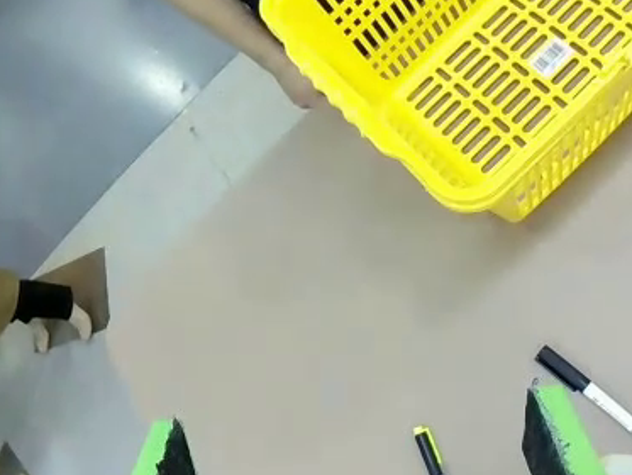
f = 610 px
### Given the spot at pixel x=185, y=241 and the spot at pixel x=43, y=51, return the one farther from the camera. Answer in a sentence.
Between the spot at pixel x=185, y=241 and the spot at pixel x=43, y=51, the object deeper in the scene is the spot at pixel x=43, y=51.

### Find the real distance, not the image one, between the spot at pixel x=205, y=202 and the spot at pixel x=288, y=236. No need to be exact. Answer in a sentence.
The distance from the spot at pixel x=205, y=202 to the spot at pixel x=288, y=236 is 1.2 meters.

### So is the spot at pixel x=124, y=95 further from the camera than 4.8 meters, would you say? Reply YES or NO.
NO

